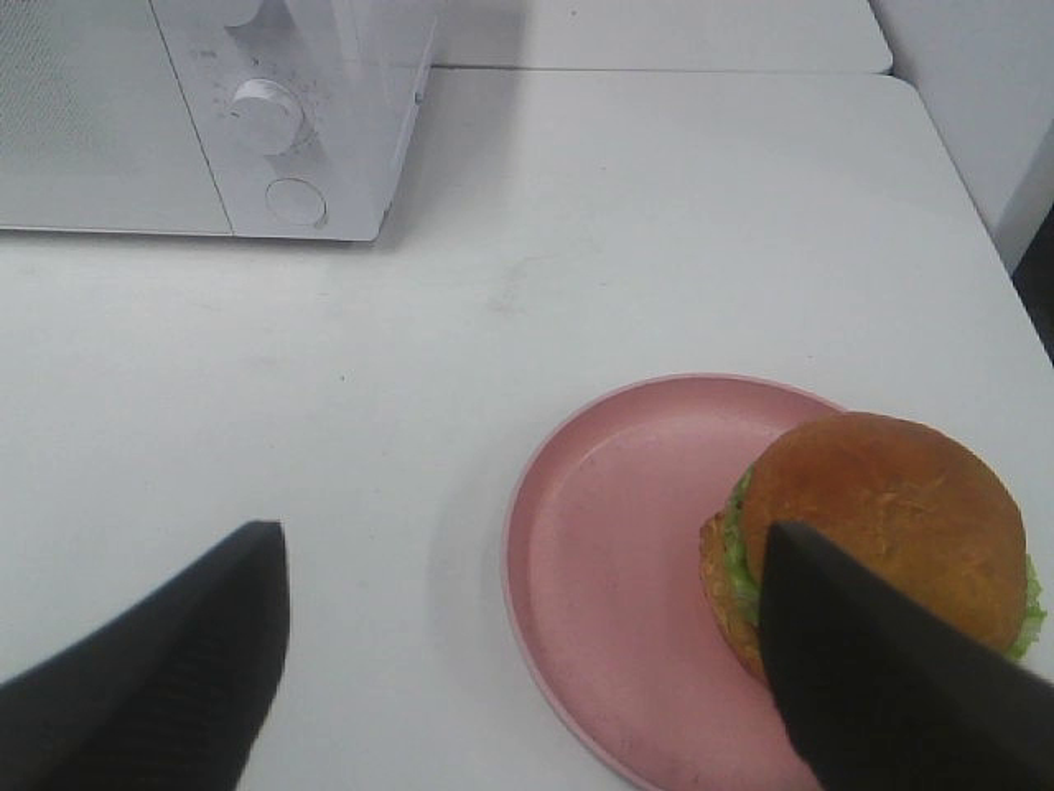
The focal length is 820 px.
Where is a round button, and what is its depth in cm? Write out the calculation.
Location: (293, 201)
Edge pixels: (267, 201), (325, 201)
Apparent size = 325 - 267 = 58 px
Physical size ~ 3.6 cm
Depth = focal length * physical size / apparent size = 820 * 3.6 / 58 = 50.9 cm
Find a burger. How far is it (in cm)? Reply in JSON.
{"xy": [909, 503], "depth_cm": 27.6}
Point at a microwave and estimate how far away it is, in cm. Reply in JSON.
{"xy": [158, 116], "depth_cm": 46.6}
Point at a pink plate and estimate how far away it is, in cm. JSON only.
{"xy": [631, 659], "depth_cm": 35.0}
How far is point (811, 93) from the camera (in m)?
0.666
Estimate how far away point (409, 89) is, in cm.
59.1
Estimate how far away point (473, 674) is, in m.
0.352
